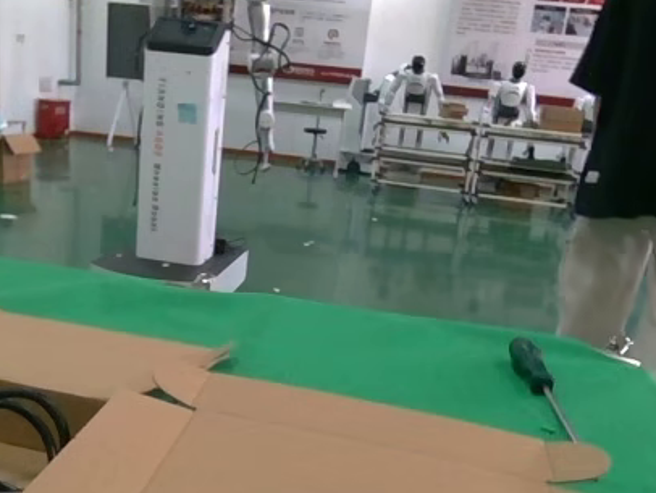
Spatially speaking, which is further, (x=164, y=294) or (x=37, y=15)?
(x=37, y=15)

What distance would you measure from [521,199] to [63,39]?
16.414 ft

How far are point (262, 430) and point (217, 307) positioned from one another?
0.38 metres

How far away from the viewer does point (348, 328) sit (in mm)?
747

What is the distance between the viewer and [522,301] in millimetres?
3627

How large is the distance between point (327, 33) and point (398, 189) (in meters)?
1.75

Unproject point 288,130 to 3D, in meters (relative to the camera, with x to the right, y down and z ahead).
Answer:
(-0.422, -1.211, 6.705)

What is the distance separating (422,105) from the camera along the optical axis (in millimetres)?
6393

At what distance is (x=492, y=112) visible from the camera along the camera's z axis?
6.37 meters

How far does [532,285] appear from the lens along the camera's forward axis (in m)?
3.96

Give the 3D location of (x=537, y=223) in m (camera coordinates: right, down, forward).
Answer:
(1.813, -0.190, 5.658)

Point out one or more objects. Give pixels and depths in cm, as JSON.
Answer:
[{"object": "lid", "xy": [330, 492], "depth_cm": 35.6}]

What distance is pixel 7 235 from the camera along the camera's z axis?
12.014 feet

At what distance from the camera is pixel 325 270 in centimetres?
371.9

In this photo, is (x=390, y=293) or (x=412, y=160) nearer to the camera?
(x=390, y=293)

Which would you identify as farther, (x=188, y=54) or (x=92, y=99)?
(x=92, y=99)

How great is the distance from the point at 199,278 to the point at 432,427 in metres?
2.09

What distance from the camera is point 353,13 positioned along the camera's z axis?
6.50 metres
